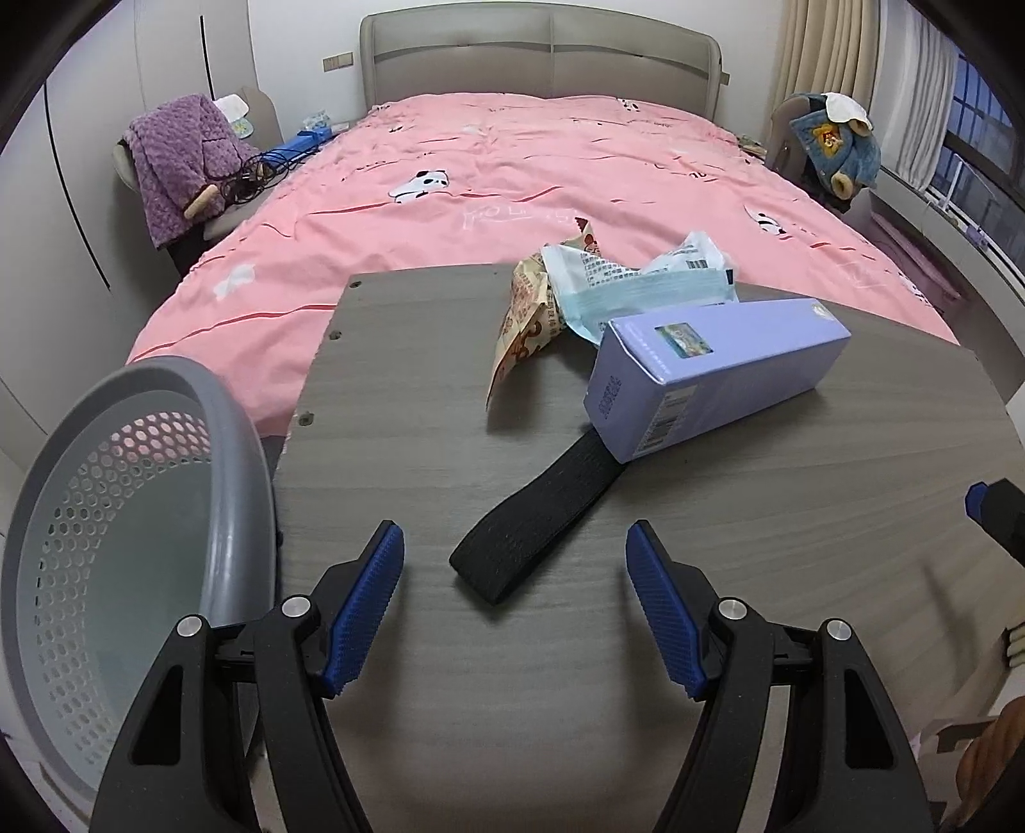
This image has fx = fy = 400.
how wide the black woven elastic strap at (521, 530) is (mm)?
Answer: Approx. 20 mm
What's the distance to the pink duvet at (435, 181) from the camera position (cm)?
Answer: Approx. 49.0 cm
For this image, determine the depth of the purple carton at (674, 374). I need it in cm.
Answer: Approx. 11.0 cm
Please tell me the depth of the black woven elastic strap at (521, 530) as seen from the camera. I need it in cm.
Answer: Approx. 11.9 cm
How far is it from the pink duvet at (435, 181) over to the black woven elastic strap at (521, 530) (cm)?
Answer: Approx. 56.5 cm
